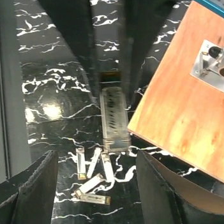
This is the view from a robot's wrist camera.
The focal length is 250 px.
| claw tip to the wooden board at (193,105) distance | 16.1 in. |
